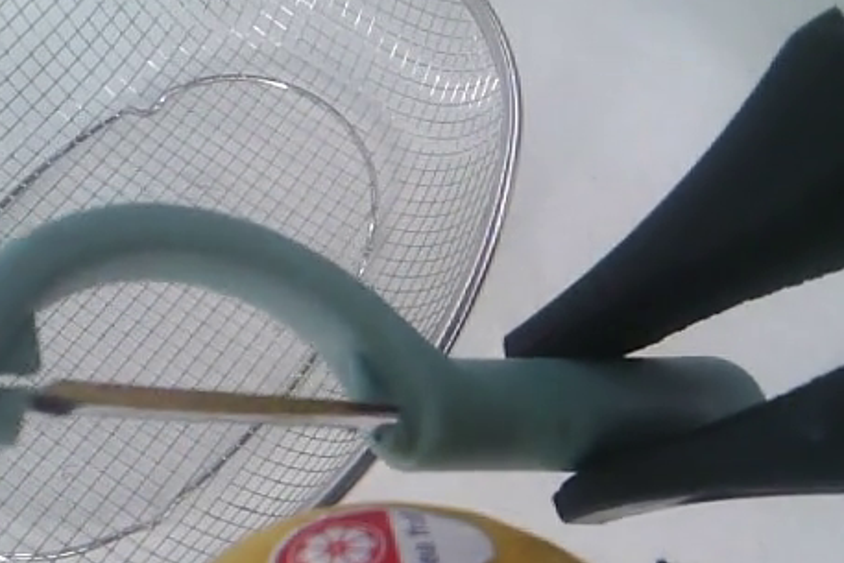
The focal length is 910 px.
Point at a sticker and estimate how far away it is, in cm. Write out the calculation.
Pixel: (383, 554)
Edge pixels: (272, 556), (494, 556)
Size in pixels = 494 - 272 = 222 px
Actual size ~ 2.5 cm
Distance = focal length * actual size / size in pixels = 910 * 2.5 / 222 = 10.2 cm
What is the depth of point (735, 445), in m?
0.137
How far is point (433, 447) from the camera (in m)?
0.135
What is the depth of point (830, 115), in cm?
13.5
